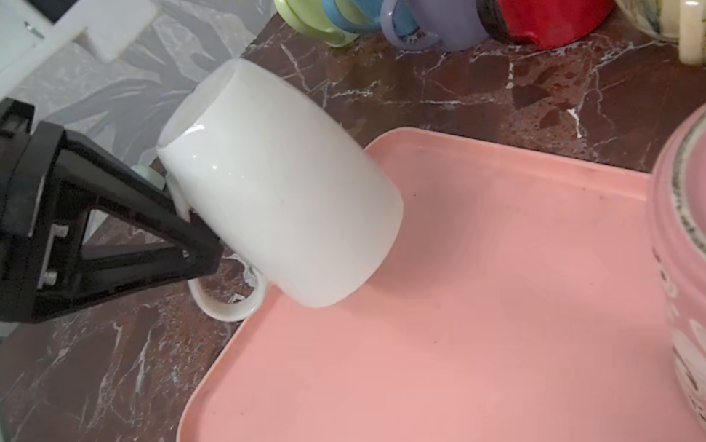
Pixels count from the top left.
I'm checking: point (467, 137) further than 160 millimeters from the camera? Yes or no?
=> yes
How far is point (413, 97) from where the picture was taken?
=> about 42.4 centimeters
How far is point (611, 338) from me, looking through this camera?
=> about 22.3 centimeters
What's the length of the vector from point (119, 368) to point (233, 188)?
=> about 29.6 centimeters
